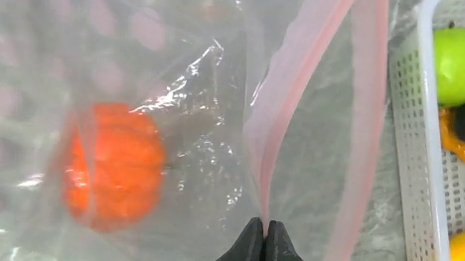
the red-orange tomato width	7.4 centimeters.
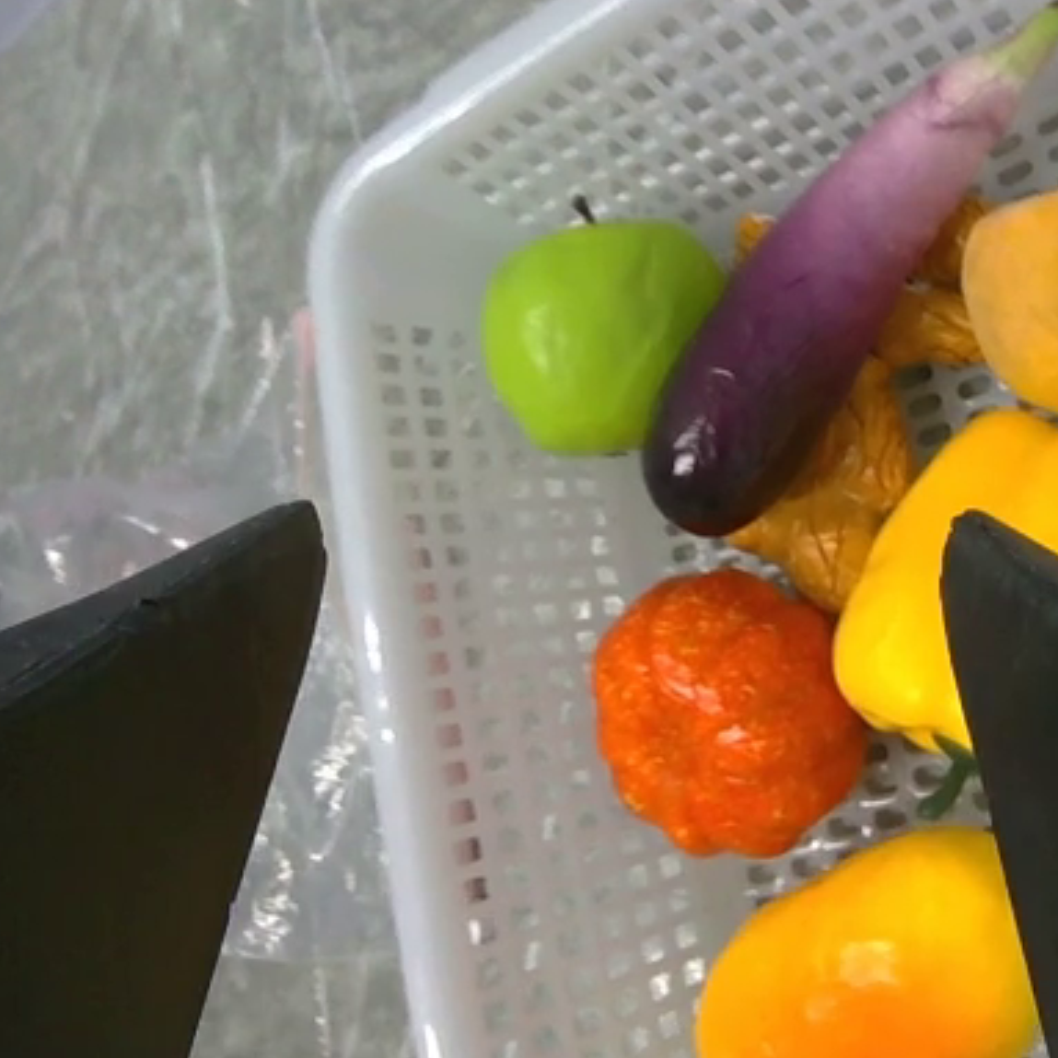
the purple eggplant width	3.6 centimeters.
